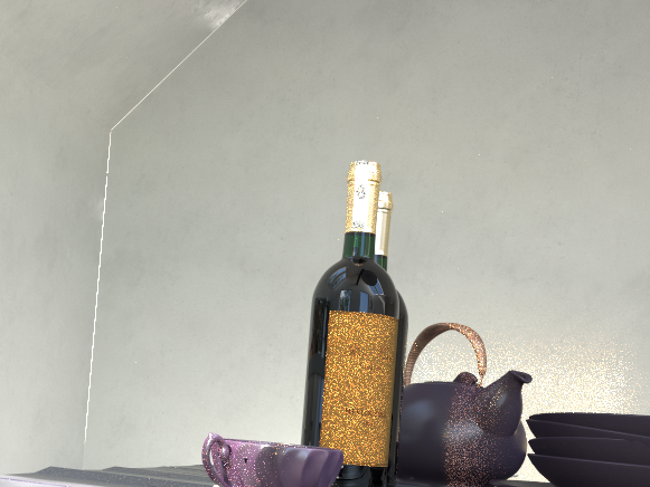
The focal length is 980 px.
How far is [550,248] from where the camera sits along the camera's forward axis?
4.70 m

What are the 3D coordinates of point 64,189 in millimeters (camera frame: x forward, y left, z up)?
(4820, 1286, 279)

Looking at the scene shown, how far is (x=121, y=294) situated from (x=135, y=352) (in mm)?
326

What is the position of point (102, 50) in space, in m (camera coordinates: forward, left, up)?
(4.76, 1.06, 0.93)

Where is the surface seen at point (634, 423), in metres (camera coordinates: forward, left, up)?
(0.94, -0.28, -0.17)

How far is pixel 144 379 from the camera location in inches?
198

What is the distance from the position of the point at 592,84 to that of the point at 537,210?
61cm

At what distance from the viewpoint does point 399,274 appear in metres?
4.84

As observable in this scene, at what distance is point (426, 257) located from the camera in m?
4.82

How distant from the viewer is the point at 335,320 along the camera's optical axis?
3.29 feet

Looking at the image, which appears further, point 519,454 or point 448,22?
point 448,22

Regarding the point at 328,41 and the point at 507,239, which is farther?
the point at 328,41

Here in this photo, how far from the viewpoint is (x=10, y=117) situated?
4336 millimetres

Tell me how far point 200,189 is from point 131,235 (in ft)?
1.48

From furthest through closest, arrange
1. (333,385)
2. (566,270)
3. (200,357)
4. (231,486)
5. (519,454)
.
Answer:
(200,357)
(566,270)
(519,454)
(333,385)
(231,486)

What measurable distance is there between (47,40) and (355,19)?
1.56 meters

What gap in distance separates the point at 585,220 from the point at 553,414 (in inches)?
151

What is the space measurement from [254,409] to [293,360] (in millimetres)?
318

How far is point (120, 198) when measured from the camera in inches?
207

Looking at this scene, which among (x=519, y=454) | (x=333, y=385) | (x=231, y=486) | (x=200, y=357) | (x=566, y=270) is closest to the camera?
(x=231, y=486)

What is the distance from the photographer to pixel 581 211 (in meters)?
4.71

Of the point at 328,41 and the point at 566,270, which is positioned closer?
the point at 566,270

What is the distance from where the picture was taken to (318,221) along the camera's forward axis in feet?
16.3
